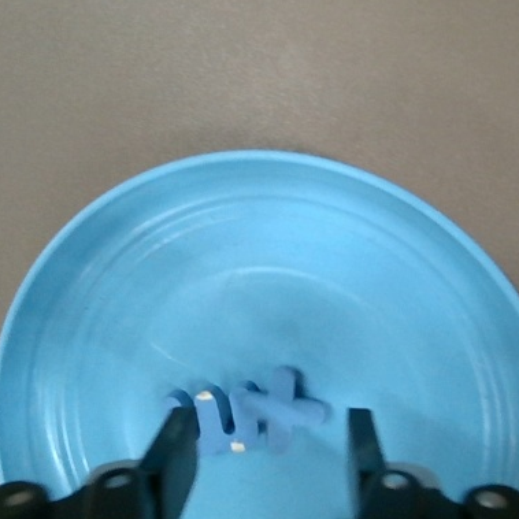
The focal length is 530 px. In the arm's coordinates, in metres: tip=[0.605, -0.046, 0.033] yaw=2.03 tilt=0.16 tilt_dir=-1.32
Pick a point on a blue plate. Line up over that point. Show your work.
Blue plate: pixel (230, 266)
Where the gripper would land: (287, 421)
Error right in the picture ~ -0.020 m
Error up in the picture ~ 0.057 m
Picture right, in the arm's axes = (cos(yaw), sin(yaw)) = (cos(2.03), sin(2.03)) = (-0.443, 0.896)
Picture up, in the arm's axes = (-sin(yaw), cos(yaw)) = (-0.896, -0.443)
Move = error right * picture right + error up * picture up = -0.020 * (-0.443, 0.896) + 0.057 * (-0.896, -0.443) = (-0.042, -0.043) m
Goal = tip + move = (0.605, -0.046) + (-0.042, -0.043) = (0.563, -0.089) m
Distance to move = sqrt((-0.042)**2 + (-0.043)**2) = 0.060 m
Lined up to begin with (within 0.02 m)? 0.060 >= 0.02, so no
